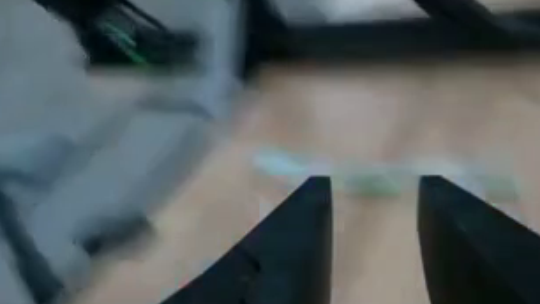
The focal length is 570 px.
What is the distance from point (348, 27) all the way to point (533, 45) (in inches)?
7.24

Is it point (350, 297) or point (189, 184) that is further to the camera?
point (189, 184)

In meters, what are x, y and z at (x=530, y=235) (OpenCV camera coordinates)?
(0.036, 0.012, 0.077)

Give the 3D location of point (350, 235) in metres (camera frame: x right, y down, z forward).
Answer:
(0.050, 0.051, 0.356)

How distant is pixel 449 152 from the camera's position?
38.5 centimetres

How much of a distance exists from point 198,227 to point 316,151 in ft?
0.339

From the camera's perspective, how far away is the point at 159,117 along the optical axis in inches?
22.03

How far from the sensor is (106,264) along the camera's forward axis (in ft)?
1.349

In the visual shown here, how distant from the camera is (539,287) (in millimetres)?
63

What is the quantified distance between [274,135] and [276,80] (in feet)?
0.317

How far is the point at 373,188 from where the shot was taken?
15.04 inches

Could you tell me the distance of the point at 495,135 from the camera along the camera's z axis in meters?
0.382

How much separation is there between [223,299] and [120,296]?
1.114ft

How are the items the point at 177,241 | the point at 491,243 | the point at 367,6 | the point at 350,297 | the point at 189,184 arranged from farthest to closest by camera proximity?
the point at 367,6
the point at 189,184
the point at 177,241
the point at 350,297
the point at 491,243

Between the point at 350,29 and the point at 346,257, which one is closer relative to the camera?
the point at 346,257

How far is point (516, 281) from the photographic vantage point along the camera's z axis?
2.57 inches

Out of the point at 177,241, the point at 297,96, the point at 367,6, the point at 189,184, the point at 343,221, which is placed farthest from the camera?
the point at 367,6

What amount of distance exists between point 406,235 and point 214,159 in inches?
7.48

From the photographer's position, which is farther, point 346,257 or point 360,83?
point 360,83

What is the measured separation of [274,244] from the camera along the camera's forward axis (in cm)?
7.6

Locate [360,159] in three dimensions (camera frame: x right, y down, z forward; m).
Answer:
(0.066, 0.005, 0.410)

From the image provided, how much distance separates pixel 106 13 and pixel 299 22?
0.232 meters

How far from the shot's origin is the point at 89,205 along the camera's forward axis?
0.472 m
